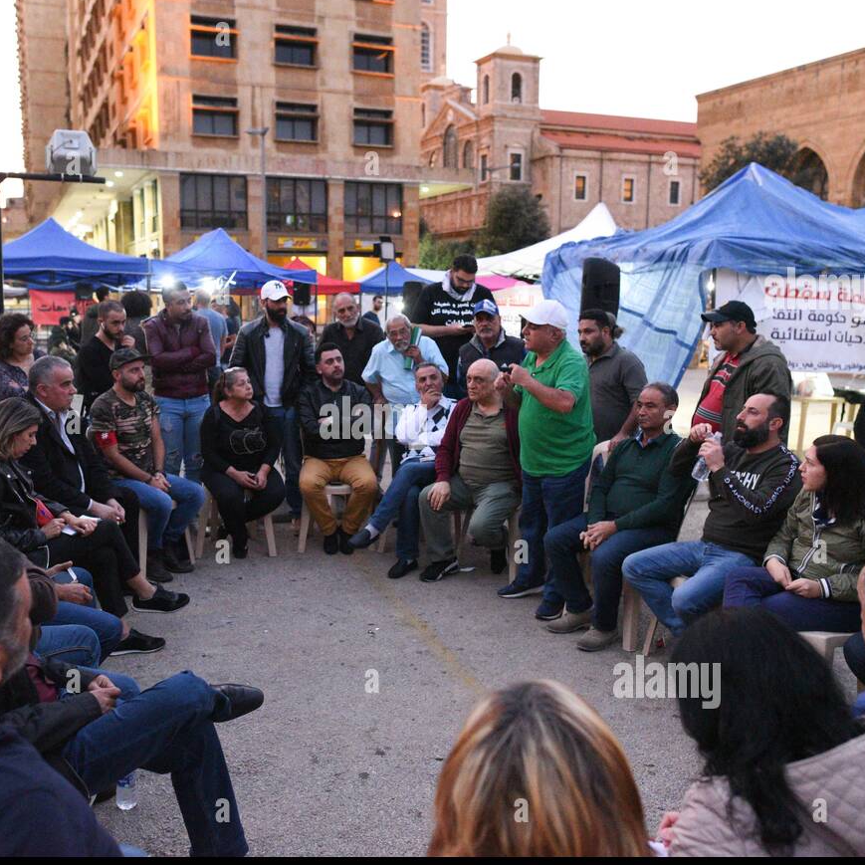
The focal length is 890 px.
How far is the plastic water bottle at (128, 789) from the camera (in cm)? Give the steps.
Endpoints: (126, 774), (127, 811)
Actual size ≈ 14.2 cm
Apparent size = sqrt((127 - 126)^2 + (811 - 774)^2) = 37 px
Distance = focal length * actual size / apparent size = 890 * 14.2 / 37 = 341.6 cm
